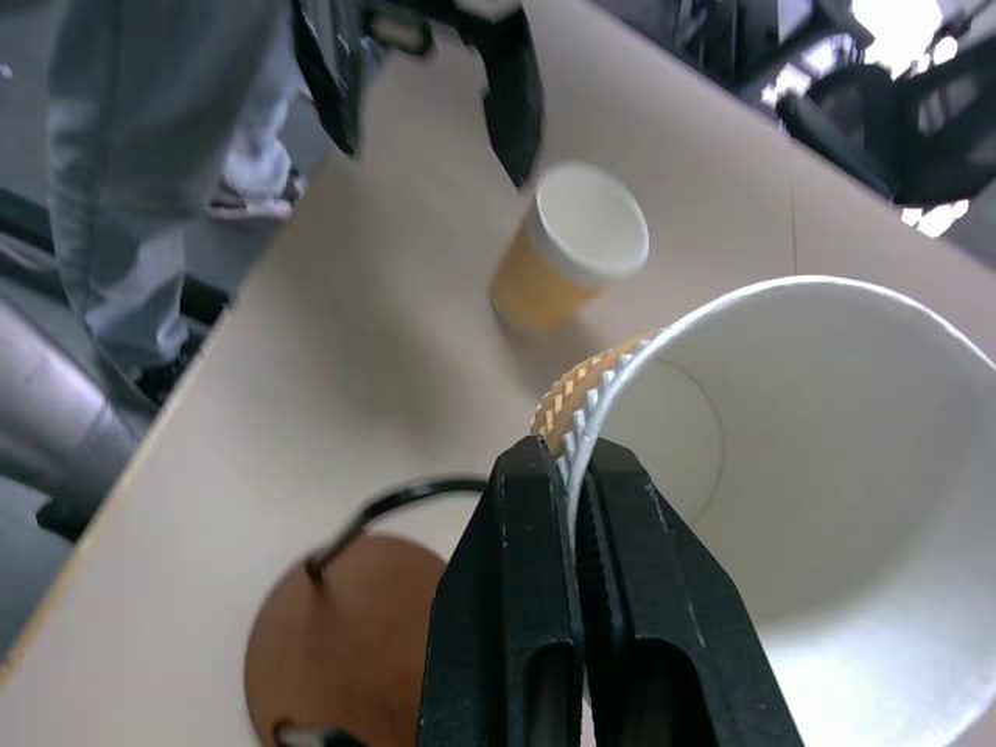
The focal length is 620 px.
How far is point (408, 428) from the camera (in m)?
0.325
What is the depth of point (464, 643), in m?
0.060
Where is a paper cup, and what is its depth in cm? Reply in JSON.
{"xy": [582, 240], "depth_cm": 33.0}
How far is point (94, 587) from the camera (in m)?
0.232
